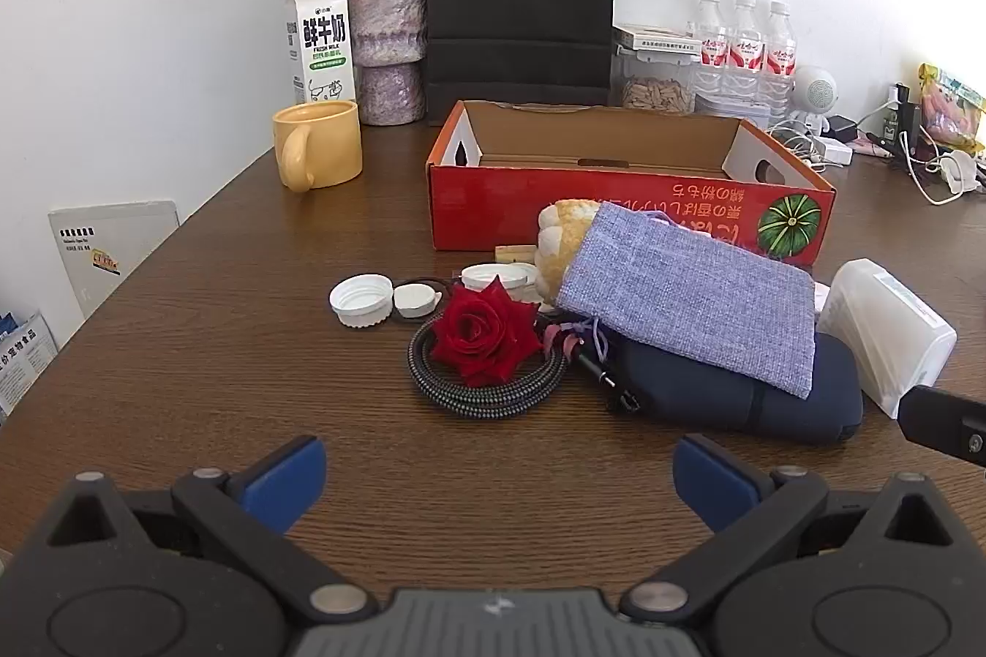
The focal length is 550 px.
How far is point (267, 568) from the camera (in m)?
0.063
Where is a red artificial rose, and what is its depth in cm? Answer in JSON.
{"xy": [485, 333], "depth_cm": 28.2}
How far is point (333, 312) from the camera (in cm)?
35.4
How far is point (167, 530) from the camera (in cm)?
7.9
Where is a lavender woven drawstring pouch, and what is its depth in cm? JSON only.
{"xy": [687, 293], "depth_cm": 28.2}
